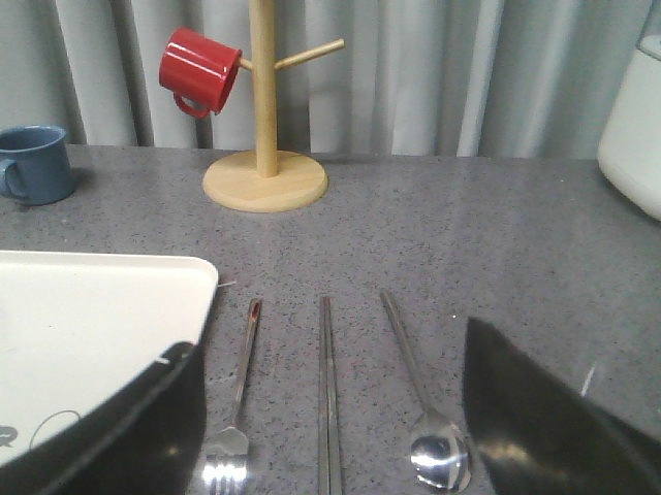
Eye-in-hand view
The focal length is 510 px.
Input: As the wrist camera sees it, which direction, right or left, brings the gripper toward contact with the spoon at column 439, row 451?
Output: right
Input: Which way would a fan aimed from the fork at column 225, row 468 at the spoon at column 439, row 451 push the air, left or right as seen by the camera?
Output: right
